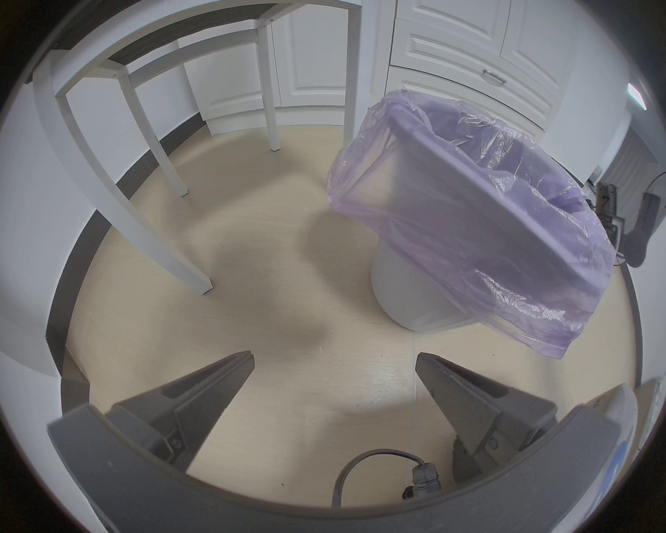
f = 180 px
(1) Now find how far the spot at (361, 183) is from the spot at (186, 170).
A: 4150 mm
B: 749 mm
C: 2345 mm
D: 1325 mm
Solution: B
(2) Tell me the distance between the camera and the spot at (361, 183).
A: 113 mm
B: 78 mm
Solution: A
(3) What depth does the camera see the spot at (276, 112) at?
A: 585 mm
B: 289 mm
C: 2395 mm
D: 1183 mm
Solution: A
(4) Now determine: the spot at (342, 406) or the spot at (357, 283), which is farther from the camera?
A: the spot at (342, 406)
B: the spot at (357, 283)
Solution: B
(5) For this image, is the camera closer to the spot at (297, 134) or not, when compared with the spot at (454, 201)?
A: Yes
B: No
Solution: B
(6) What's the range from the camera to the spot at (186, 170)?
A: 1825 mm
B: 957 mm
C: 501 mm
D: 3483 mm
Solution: C
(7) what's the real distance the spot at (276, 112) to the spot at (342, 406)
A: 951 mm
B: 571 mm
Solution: A
